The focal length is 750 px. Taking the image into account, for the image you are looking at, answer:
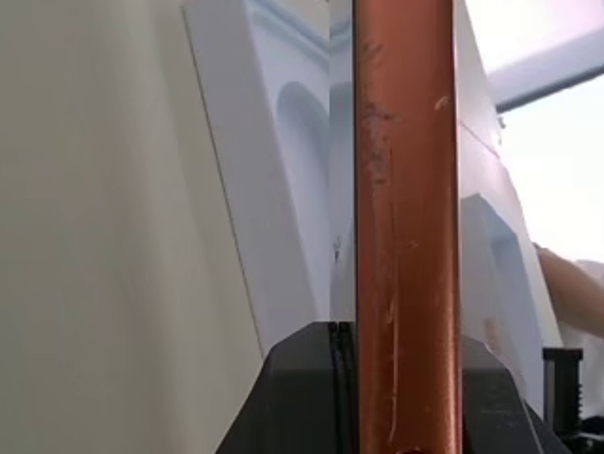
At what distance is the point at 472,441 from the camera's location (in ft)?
0.223

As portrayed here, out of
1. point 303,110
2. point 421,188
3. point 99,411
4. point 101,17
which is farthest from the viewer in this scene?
point 303,110

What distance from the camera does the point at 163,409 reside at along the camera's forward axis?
0.568 feet

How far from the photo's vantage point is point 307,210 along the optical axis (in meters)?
0.277

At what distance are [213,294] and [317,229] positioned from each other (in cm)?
7.9

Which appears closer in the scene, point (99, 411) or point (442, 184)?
point (442, 184)

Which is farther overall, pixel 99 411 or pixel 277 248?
pixel 277 248

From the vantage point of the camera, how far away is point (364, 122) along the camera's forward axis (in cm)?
6.9

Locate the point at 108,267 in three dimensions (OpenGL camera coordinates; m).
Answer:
(-0.044, -0.010, -0.172)

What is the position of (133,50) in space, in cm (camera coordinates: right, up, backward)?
(-4.7, 4.9, -21.2)

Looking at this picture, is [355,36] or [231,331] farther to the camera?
[231,331]

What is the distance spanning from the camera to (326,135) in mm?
321

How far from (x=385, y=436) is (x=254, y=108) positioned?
19.5 cm

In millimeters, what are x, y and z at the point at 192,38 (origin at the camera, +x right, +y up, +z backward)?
(-35, 60, -244)

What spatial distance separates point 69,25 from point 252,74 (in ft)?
0.243

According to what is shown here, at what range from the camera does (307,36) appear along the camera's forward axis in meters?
0.326

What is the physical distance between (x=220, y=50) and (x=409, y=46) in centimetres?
18.5

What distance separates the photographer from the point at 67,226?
0.164m

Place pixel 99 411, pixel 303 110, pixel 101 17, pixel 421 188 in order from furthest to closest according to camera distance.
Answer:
pixel 303 110 → pixel 101 17 → pixel 99 411 → pixel 421 188

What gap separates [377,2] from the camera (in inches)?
2.79

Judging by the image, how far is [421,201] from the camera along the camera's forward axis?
66mm
